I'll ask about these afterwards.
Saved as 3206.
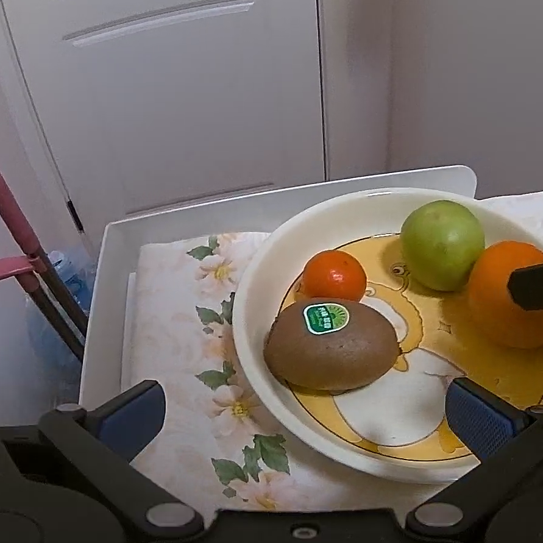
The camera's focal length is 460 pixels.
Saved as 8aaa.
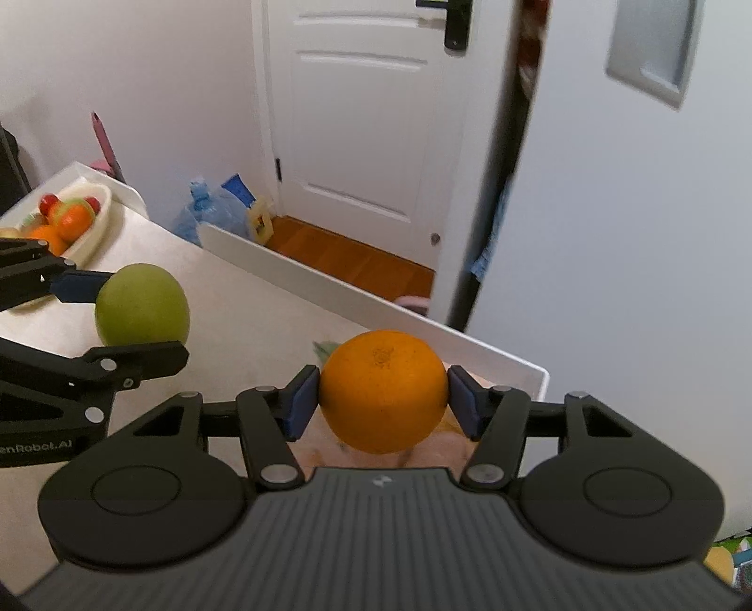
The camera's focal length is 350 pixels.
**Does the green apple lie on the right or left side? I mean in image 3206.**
right

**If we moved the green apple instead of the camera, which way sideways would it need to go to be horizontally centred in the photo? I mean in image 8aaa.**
right

